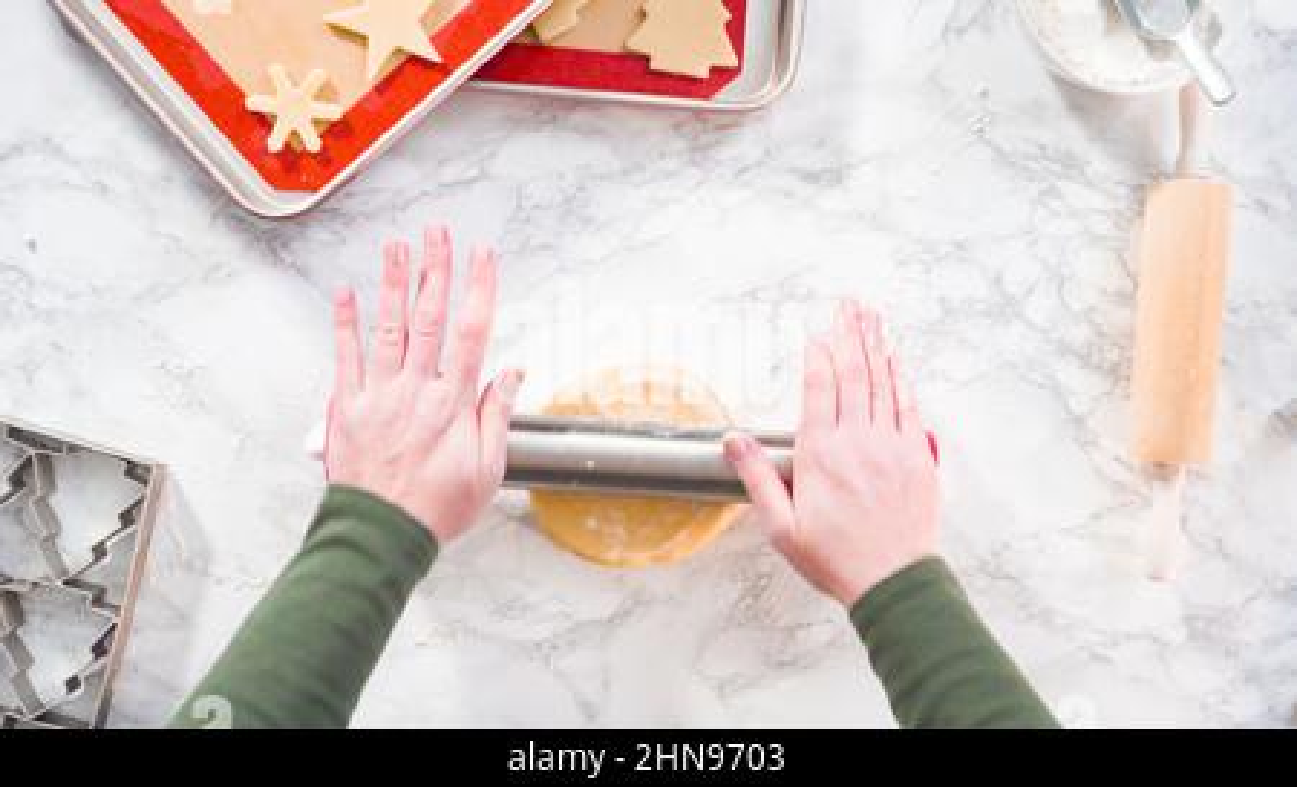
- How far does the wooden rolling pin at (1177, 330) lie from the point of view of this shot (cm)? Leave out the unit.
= 119
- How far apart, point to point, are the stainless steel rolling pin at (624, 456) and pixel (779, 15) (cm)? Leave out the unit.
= 29
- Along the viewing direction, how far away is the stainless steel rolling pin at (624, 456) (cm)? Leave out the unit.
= 114
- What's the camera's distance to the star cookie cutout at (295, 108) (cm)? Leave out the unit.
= 118
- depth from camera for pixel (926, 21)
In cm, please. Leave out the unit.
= 123
